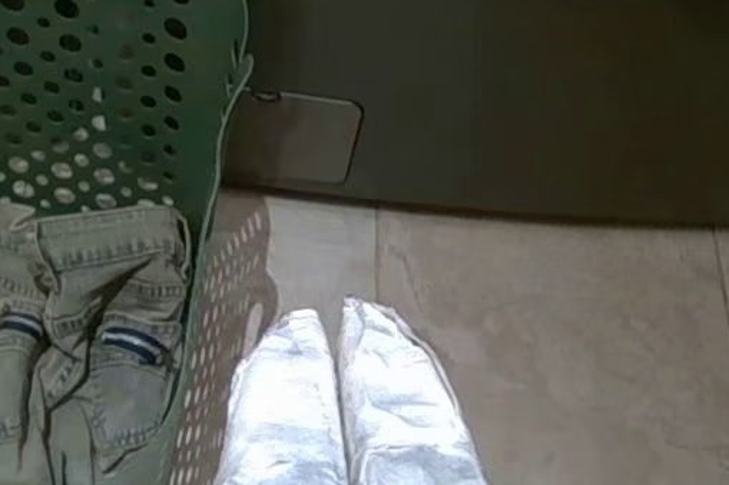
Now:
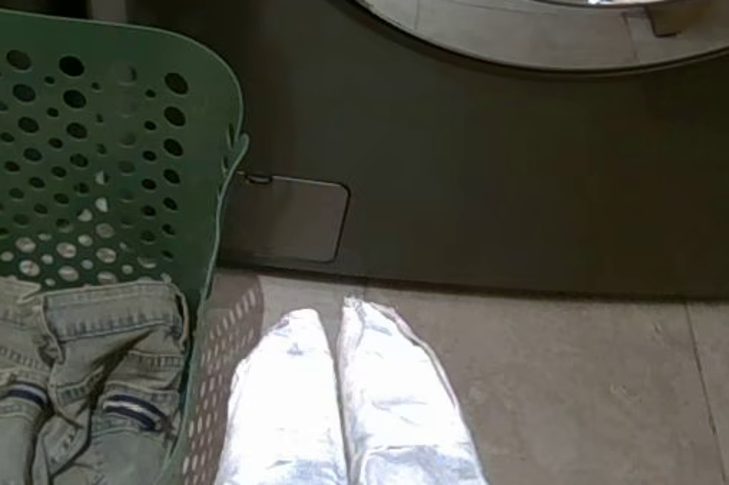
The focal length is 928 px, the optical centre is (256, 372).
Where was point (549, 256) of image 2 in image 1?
[573, 181]
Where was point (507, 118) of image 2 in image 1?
[537, 33]
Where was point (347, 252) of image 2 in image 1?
[359, 174]
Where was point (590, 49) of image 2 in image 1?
out of view
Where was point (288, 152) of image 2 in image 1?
[298, 68]
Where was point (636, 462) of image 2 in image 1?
[655, 399]
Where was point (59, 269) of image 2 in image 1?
[54, 190]
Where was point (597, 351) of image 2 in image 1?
[619, 280]
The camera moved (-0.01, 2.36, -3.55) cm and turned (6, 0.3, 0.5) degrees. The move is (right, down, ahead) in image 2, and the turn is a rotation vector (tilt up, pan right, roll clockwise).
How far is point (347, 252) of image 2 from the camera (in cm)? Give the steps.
In image 1: (359, 174)
Lens distortion: small
With the camera's turn undone = (359, 174) rotated by (-6, -0.3, -0.5) degrees = (351, 273)
Disparity in y = 273 - 252 = 21 px
Pixels from centre = 273 - 372 = -99 px
Depth = (focal length * move down - pixels from centre * move ahead) / disparity = (928 * 2.36 - (-99) * (-3.55)) / 21 = (2190.08 - 351.45) / 21 = 1838.63 / 21 = 87.6 cm
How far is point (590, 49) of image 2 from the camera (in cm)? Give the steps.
In image 1: out of view, so can't triangulate
Estimated depth ≈ 62.2 cm
